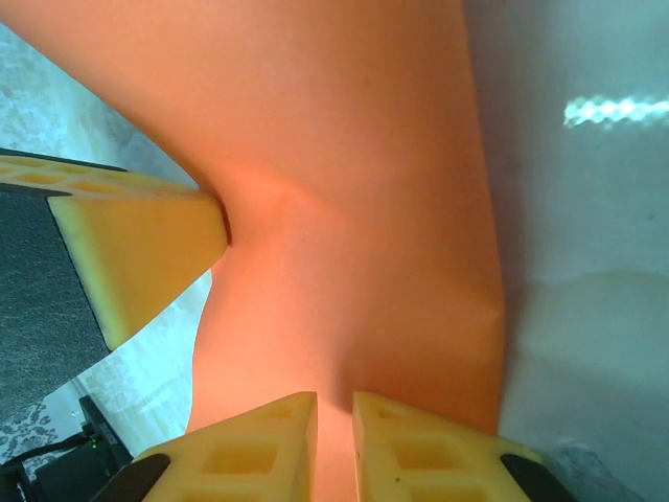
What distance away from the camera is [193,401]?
164mm

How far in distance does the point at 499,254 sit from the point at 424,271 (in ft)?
0.041

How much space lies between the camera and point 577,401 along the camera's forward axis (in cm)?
5.8

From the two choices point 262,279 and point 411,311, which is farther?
point 262,279

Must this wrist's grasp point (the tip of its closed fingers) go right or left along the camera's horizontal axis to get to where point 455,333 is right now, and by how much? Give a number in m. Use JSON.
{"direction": "right", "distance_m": 0.019}

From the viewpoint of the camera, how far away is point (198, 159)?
0.110m

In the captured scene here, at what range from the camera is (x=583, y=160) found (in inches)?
1.94

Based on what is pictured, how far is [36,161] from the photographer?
103 mm

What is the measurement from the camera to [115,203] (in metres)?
0.081

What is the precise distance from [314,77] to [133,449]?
1.238 ft

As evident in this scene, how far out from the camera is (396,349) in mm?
78

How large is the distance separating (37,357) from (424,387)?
73mm

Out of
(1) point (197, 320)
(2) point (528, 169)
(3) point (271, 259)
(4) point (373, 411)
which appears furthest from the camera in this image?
(1) point (197, 320)

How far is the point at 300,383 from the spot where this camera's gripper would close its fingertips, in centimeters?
1.7

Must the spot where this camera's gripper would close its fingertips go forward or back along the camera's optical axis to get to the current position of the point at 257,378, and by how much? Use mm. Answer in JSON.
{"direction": "forward", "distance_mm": 30}

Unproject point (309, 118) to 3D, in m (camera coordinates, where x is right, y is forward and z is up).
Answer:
(-0.005, 0.077, 0.026)

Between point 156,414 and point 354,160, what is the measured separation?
23.4 centimetres

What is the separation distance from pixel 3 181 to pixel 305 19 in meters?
0.069

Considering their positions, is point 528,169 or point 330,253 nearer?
point 528,169

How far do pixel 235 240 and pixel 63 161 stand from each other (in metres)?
0.052

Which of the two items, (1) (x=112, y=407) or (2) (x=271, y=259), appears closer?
(2) (x=271, y=259)

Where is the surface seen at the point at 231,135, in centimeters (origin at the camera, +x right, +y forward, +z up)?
(-2.4, 9.4, 2.8)

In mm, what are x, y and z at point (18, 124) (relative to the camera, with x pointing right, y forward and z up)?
(-228, 292, 94)

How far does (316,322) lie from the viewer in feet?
0.309

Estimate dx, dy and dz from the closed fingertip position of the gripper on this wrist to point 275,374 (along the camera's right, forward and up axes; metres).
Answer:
(-0.017, 0.022, 0.002)

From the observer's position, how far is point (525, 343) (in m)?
0.061

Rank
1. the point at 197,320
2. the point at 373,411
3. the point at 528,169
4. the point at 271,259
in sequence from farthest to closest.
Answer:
the point at 197,320
the point at 271,259
the point at 373,411
the point at 528,169
